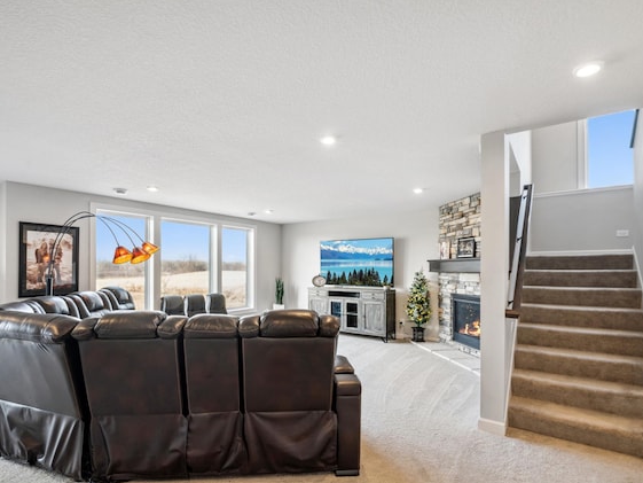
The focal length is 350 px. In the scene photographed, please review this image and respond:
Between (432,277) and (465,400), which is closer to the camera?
(465,400)

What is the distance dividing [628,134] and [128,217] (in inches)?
306

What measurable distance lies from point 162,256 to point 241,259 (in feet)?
6.62

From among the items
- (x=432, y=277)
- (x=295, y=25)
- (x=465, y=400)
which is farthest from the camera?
(x=432, y=277)

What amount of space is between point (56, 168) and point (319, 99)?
3.28 m

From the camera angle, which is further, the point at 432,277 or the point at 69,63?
the point at 432,277

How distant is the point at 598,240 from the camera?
16.1 feet

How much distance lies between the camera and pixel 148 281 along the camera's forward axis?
6.02 m

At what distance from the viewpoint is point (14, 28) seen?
153 centimetres

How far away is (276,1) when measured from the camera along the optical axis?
1414mm

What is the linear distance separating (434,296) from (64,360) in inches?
224

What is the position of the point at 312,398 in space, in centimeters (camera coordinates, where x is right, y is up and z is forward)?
(-6, -101, 226)

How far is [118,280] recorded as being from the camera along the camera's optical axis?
5.68m

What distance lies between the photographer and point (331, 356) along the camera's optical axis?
2.20 m

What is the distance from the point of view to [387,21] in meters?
1.54

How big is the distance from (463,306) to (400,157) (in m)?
3.29

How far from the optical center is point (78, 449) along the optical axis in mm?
2179

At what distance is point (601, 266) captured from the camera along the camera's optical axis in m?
4.31

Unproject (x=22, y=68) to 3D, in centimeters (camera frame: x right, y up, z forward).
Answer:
(-163, 94, 185)

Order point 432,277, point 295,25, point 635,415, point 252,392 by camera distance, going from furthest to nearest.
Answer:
1. point 432,277
2. point 635,415
3. point 252,392
4. point 295,25

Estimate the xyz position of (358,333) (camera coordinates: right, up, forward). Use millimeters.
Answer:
(717, -1814, 6940)

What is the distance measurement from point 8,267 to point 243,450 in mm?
4194

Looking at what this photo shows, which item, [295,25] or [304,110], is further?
[304,110]
